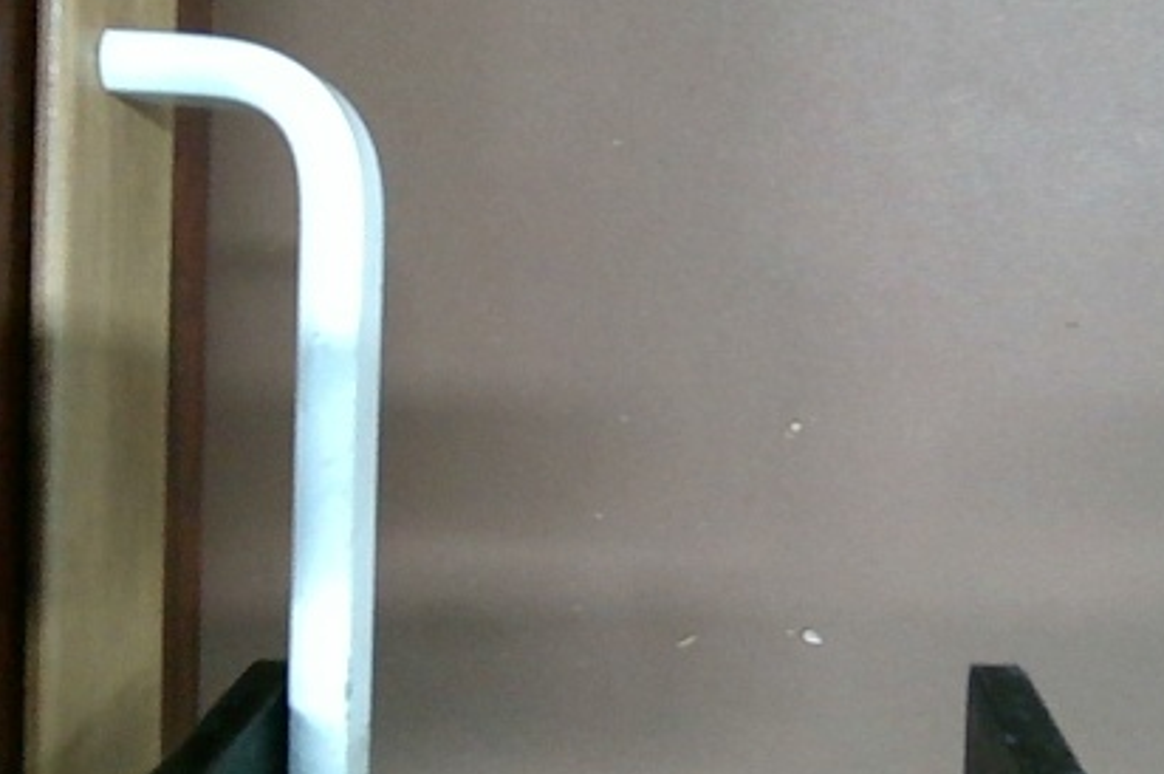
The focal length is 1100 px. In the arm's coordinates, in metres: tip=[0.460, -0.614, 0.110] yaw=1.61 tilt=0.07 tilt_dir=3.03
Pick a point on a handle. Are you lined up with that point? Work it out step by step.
Handle: pixel (331, 473)
Going straight down, the gripper lands at: (669, 544)
Offset right in the picture ≈ -0.035 m
Offset up in the picture ≈ 0.043 m
Picture right, in the arm's axes = (cos(yaw), sin(yaw)) = (cos(1.61), sin(1.61)) = (-0.039, 0.999)
Picture up, in the arm's axes = (-sin(yaw), cos(yaw)) = (-0.999, -0.039)
Move = offset right · picture right + offset up · picture up = -0.035 · (-0.039, 0.999) + 0.043 · (-0.999, -0.039) = (-0.042, -0.037) m
New position = tip + move = (0.460, -0.614) + (-0.042, -0.037) = (0.418, -0.651) m
Length of the move = √((-0.042)² + (-0.037)²) = 0.056 m
Lined up (within 0.02 m)? 0.056 ≥ 0.02, so no
